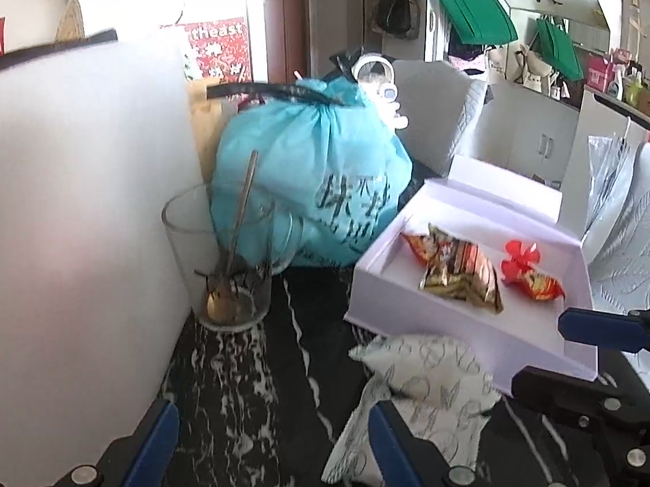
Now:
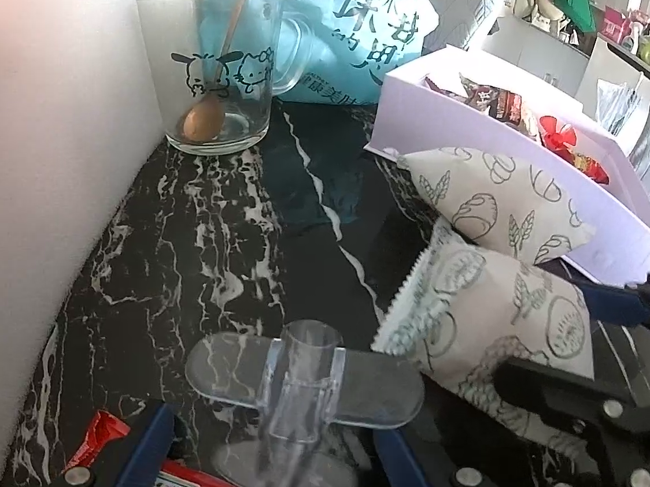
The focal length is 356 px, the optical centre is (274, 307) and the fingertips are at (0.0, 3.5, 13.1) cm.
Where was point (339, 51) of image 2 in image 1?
[323, 231]
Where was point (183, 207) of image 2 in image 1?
[210, 380]
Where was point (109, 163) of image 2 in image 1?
[153, 334]
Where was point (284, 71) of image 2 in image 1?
[282, 250]
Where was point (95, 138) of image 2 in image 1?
[140, 313]
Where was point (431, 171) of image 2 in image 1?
[380, 366]
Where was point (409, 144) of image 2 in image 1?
[376, 320]
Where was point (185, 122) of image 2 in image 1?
[207, 304]
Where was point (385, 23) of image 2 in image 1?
[359, 205]
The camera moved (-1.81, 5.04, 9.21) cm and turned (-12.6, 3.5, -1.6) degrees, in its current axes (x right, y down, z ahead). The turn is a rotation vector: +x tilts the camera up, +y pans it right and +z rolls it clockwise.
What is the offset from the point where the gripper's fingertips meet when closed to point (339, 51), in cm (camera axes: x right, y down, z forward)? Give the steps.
In image 1: (323, 231)
Lens distortion: too large to triangulate
Depth by eye: about 20.4 cm
Right of the camera: about 4.6 cm
Down from the camera: about -18.4 cm
Offset = (right, down, depth) - fingertips = (4.6, -18.4, 20.4) - (0.0, 3.5, 13.1) = (4.6, -21.9, 7.3) cm
Between the fingers? no
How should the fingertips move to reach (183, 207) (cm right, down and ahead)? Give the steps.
In image 1: (210, 380)
Lens distortion: too large to triangulate
Depth by eye: about 18.5 cm
Right of the camera: about -5.0 cm
Down from the camera: about -5.5 cm
Offset = (right, down, depth) - fingertips = (-5.0, -5.5, 18.5) - (0.0, 3.5, 13.1) = (-5.0, -9.0, 5.4) cm
Between the fingers? no
